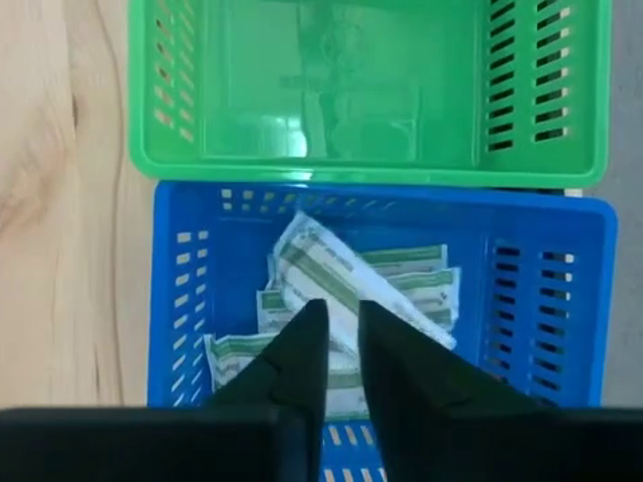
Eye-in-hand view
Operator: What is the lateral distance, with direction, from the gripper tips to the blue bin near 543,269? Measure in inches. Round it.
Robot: right 3 in
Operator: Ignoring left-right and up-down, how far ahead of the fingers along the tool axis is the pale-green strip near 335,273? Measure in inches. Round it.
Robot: approx. 3 in
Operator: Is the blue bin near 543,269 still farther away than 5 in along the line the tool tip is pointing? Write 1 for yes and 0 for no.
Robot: 0
